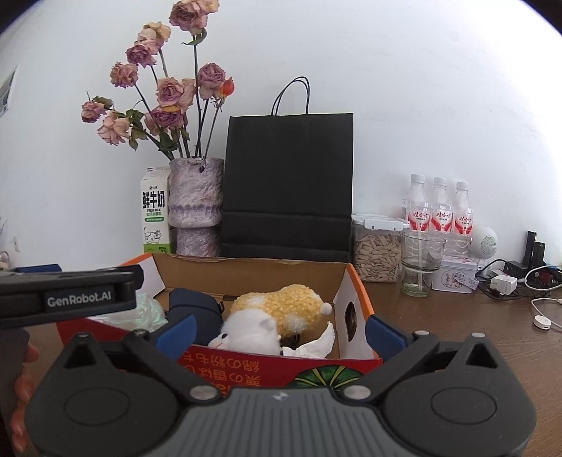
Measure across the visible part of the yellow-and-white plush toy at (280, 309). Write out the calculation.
Real span ~ 4.9 cm
Opposite edges: (277, 291), (286, 337)
Apparent span = sqrt((286 - 277)**2 + (337 - 291)**2) = 47 px
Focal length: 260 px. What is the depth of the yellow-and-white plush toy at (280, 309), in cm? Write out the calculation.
Distance from the camera = focal length * real span / apparent span = 260 * 4.9 / 47 = 27.1 cm
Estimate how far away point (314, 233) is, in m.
0.488
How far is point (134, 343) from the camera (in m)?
0.074
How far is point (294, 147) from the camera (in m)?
0.465
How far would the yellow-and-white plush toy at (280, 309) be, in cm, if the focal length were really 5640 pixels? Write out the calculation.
Distance from the camera = focal length * real span / apparent span = 5640 * 4.9 / 47 = 588.0 cm
